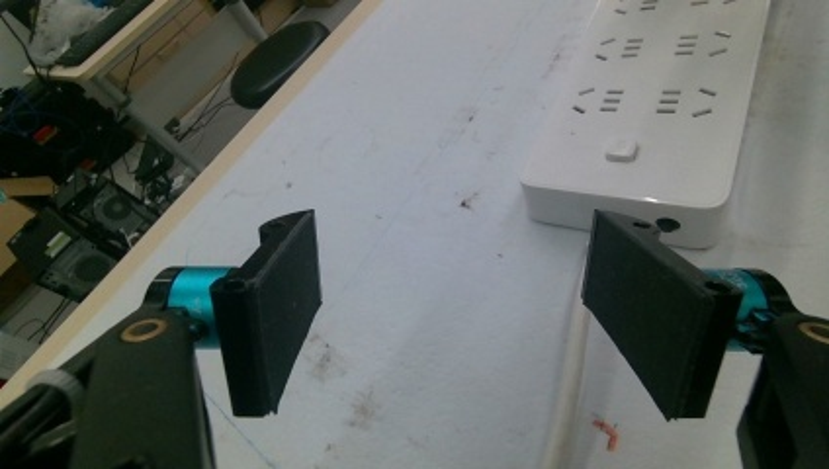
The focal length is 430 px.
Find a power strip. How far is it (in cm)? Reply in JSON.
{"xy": [634, 155], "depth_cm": 18.6}
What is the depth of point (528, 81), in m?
0.291
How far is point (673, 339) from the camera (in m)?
0.075
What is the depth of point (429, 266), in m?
0.233
